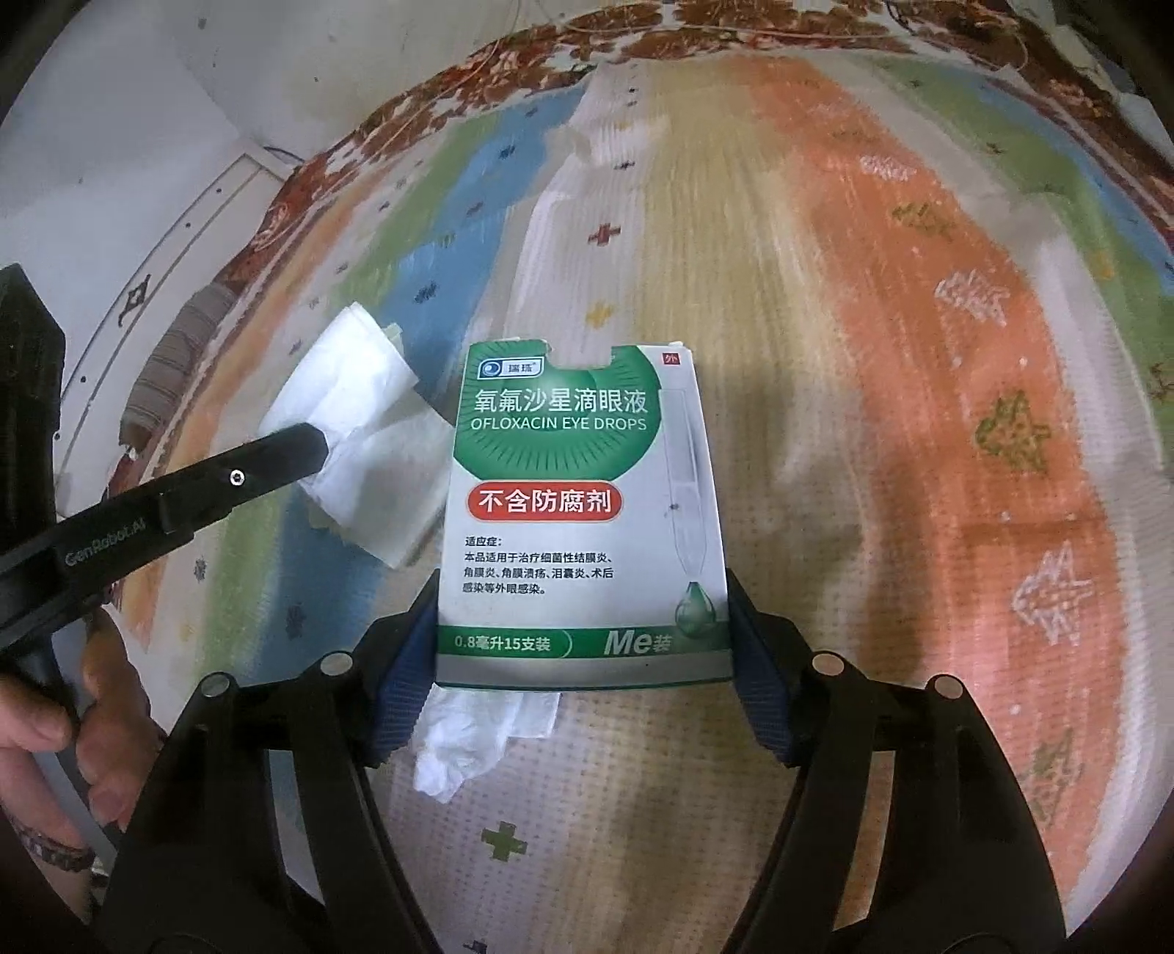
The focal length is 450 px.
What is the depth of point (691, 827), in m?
0.100
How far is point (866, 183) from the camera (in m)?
0.195
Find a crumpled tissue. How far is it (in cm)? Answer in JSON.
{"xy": [469, 742], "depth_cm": 13.6}
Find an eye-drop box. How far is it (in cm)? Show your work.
Location: (579, 507)
Opposite edges: (446, 514), (717, 514)
Apparent span = 717 - 446 = 271 px
Actual span: about 6.8 cm
Depth = focal length * actual span / apparent span = 450 * 6.8 / 271 = 11.3 cm
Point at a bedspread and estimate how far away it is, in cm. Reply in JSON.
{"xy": [844, 382], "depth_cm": 15.1}
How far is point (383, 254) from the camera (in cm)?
38.1
